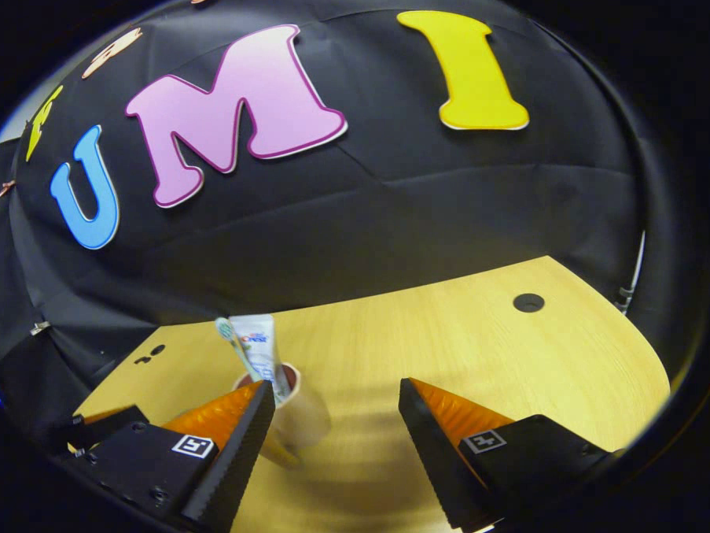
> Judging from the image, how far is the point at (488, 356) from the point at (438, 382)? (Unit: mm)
about 73 mm
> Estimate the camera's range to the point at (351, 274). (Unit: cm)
about 45.9 cm
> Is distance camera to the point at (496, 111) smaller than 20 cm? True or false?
false
